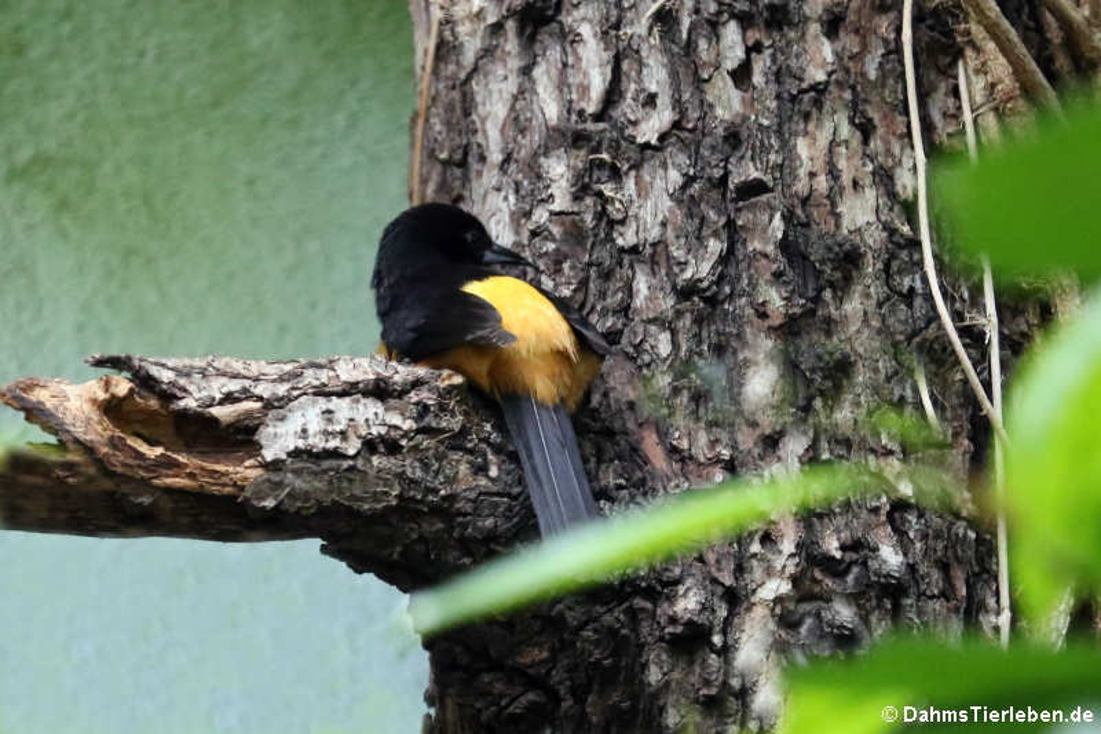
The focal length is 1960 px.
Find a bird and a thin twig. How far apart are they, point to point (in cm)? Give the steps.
Bird: pixel (494, 343), depth ≈ 94.1 cm
Thin twig: pixel (994, 387), depth ≈ 93.4 cm
Difference in the image plane ≈ 23.9 cm
Depth difference = 94.1 − 93.4 = 0.7 cm
Straight-line distance = √(difference in the image plane² + depth difference²) = √(23.9² + 0.7²) = 23.9 cm
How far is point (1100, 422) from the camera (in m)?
0.41
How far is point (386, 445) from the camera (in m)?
0.86
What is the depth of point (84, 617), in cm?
131.4
